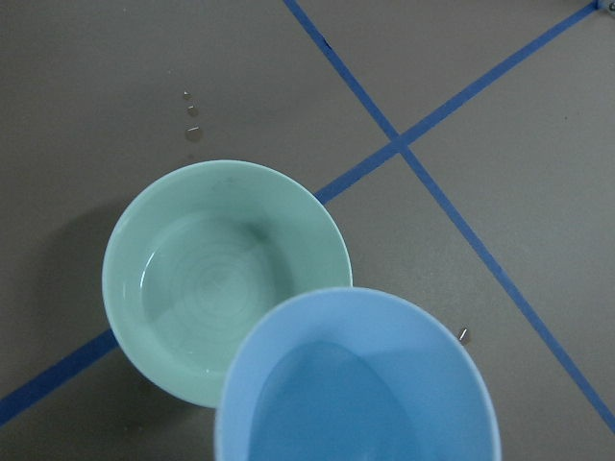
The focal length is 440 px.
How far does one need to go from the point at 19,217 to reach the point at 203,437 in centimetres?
14.7

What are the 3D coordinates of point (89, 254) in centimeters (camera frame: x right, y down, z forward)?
(-11.5, 1.4, 23.4)

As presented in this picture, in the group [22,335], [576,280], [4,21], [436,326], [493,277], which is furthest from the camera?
[576,280]

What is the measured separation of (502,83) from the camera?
0.397 meters

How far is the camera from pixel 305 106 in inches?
12.30

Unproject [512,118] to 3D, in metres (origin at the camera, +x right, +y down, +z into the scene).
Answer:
(0.179, -0.097, 0.387)

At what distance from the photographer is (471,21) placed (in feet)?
1.340

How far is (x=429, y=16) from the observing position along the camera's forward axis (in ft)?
1.279

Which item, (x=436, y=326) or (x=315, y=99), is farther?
(x=315, y=99)

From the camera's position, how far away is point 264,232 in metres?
0.261

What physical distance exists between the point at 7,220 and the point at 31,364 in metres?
0.074

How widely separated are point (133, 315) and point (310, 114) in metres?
0.178

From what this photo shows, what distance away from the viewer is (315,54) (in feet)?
1.085

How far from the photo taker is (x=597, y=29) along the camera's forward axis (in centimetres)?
48.3

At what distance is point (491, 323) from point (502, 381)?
0.039 meters

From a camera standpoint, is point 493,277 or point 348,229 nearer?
point 348,229

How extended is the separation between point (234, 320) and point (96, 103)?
15.1cm

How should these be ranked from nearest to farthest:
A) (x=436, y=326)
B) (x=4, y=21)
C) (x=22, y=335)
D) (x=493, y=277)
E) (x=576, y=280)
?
1. (x=436, y=326)
2. (x=22, y=335)
3. (x=4, y=21)
4. (x=493, y=277)
5. (x=576, y=280)

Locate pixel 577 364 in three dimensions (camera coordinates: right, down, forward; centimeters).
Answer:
(20.0, 10.1, 32.8)

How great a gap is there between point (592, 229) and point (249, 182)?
311 mm

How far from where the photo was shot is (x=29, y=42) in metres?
0.257

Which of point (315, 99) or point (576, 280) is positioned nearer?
point (315, 99)

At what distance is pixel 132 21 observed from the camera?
0.285m
